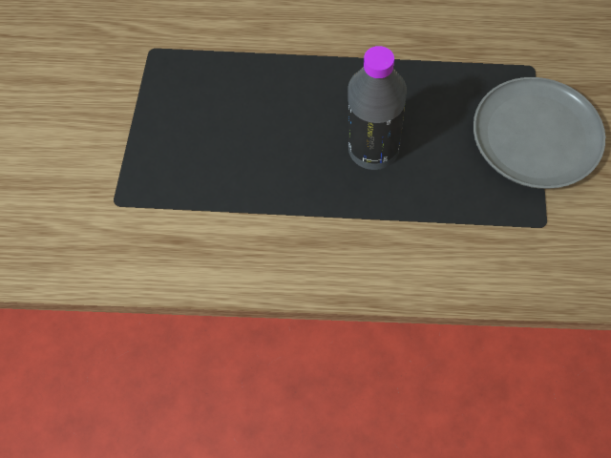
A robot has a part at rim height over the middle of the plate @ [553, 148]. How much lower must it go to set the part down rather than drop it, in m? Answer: 0.012 metres
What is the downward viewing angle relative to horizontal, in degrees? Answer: 65°
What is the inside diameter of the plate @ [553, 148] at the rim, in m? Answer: 0.154 metres
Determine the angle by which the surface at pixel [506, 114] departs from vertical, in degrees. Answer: 90°
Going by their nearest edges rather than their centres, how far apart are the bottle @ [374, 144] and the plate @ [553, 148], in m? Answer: 0.090 metres
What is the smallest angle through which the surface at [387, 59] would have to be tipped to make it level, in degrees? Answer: 1°
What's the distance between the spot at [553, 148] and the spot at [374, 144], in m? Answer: 0.228 metres
